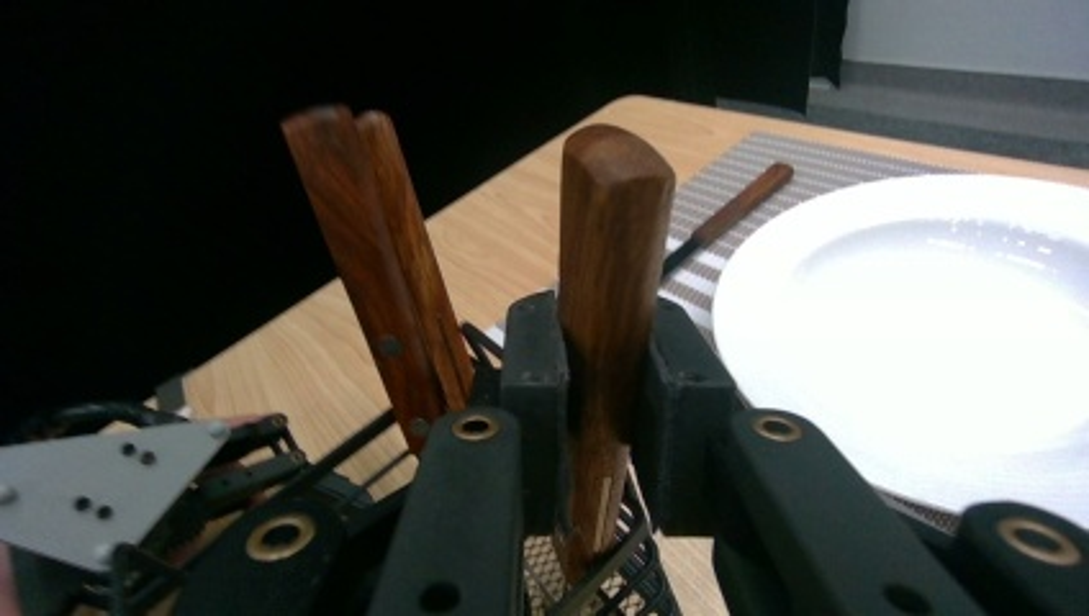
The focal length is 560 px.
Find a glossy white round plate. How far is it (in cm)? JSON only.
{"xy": [902, 309], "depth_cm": 29.0}
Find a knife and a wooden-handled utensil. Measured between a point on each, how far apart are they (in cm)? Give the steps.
Knife: at (776, 173), depth ≈ 40.6 cm
Wooden-handled utensil: at (345, 147), depth ≈ 13.2 cm
Gap across the image ≈ 22.5 cm
Depth gap = 40.6 - 13.2 = 27.4 cm
Total distance = √(gap across the image² + depth gap²) = √(22.5² + 27.4²) = 35.5 cm
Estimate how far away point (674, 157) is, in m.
0.489
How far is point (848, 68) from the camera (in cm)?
174.2
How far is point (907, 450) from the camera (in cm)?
22.0
